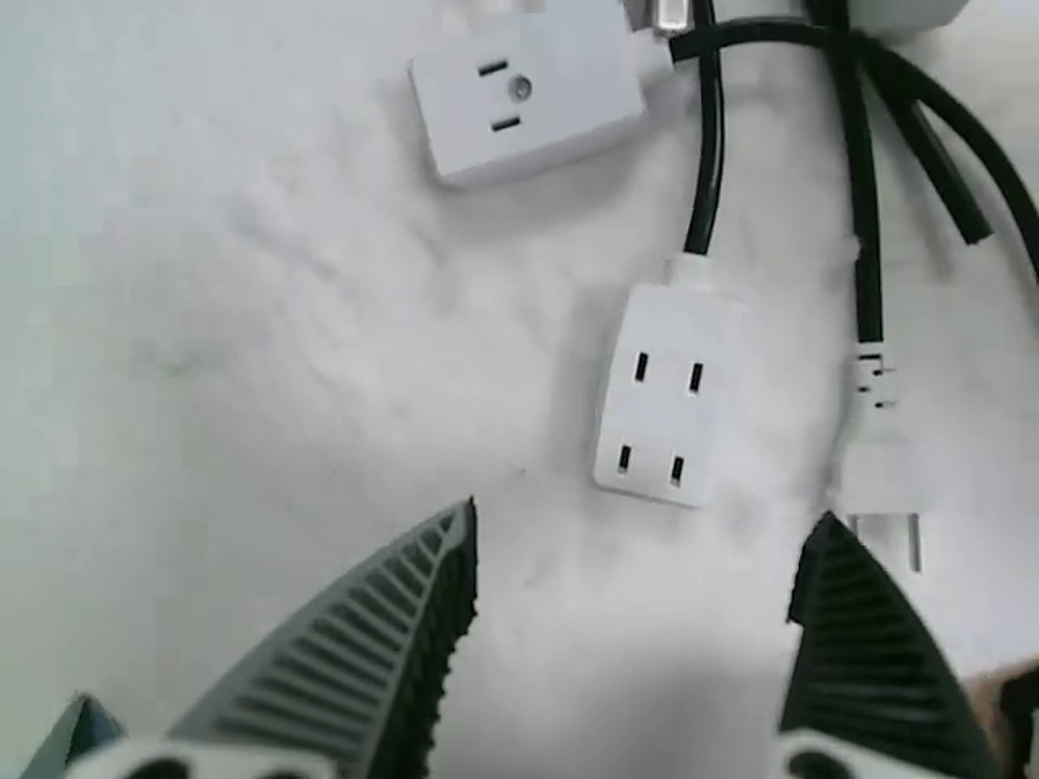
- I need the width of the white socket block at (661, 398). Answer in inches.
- 1.0 inches
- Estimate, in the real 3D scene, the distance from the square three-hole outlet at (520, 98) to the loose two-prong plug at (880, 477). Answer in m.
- 0.120 metres
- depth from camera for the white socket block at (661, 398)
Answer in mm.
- 165 millimetres
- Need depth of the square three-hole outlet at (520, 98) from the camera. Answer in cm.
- 16.6 centimetres
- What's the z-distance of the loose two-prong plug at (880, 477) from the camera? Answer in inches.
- 6.7 inches
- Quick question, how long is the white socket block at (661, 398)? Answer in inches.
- 2.3 inches
